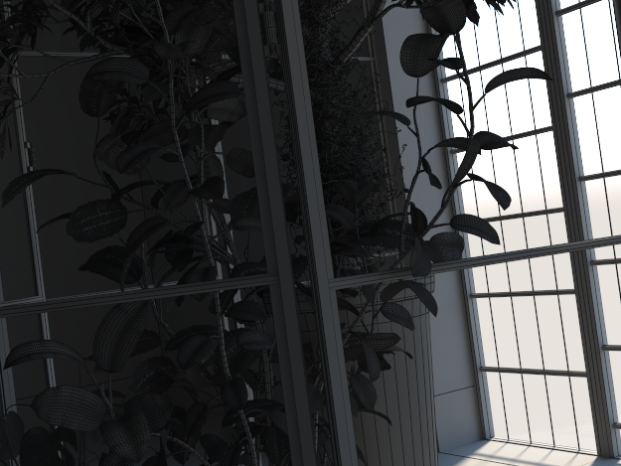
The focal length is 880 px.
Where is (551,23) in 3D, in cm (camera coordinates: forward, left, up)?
(447, -121, 105)

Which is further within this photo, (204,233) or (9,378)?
(9,378)

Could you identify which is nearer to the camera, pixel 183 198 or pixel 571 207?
pixel 183 198

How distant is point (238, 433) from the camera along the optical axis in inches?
102

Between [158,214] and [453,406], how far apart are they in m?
2.83

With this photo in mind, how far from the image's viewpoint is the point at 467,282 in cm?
515

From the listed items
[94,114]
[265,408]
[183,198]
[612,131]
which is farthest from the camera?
[612,131]

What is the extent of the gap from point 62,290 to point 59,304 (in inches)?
230

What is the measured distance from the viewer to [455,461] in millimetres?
4720

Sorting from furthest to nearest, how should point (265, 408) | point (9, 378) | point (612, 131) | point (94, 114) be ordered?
point (612, 131), point (9, 378), point (94, 114), point (265, 408)

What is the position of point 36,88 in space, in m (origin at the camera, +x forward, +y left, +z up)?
(7.42, 2.34, 1.23)

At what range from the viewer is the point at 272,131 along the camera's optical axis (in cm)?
173

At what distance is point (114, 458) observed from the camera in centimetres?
195

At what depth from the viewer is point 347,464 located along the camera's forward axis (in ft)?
5.71

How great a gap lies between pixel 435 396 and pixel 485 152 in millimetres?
1397

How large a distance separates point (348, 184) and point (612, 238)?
0.69 meters

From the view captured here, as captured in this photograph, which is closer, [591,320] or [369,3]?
[591,320]

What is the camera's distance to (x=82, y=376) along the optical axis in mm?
7423

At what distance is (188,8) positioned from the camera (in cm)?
185

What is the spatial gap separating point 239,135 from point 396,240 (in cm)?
411

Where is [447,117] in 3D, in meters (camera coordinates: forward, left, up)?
(5.18, -0.80, 0.67)

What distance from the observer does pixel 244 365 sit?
244 centimetres

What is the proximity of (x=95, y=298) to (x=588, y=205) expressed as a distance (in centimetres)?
324
